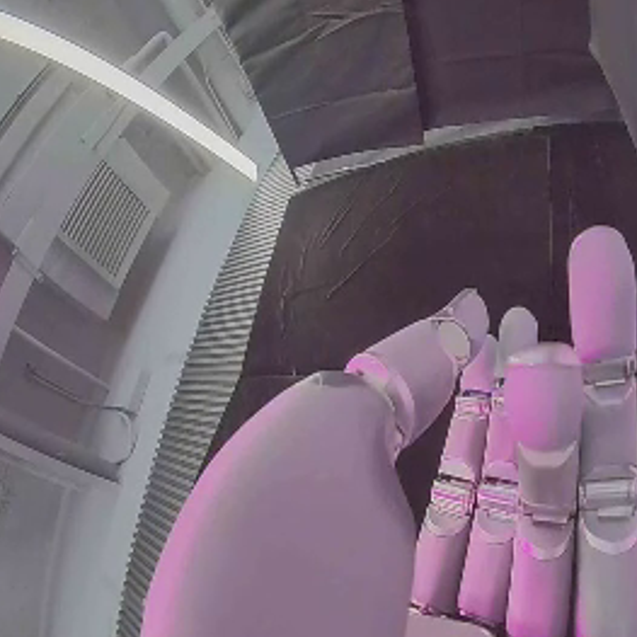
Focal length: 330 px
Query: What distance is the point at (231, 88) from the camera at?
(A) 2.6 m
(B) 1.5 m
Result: A
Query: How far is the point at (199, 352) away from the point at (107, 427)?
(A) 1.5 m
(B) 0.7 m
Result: B
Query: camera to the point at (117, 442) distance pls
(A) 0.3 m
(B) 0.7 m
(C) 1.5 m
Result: C
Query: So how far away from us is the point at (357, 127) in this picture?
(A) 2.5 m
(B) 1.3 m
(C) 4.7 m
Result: B
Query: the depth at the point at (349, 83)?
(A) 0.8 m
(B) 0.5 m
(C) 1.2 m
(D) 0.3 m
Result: C
